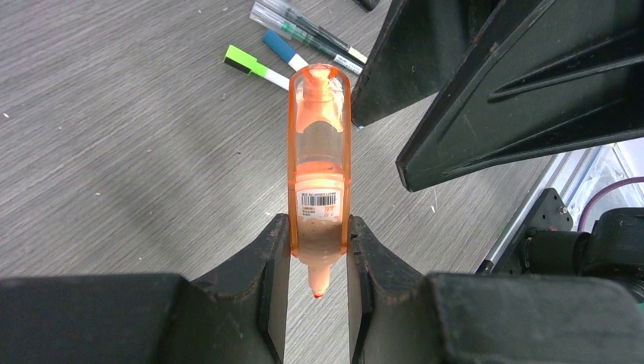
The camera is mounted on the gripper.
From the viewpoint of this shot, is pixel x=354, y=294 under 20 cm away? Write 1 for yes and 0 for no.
1
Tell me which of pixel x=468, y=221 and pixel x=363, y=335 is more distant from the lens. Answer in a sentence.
Pixel x=468, y=221, it's more distant.
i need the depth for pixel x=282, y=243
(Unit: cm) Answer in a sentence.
It's 11.3 cm away.
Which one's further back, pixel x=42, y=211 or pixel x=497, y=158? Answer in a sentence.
Pixel x=42, y=211 is more distant.
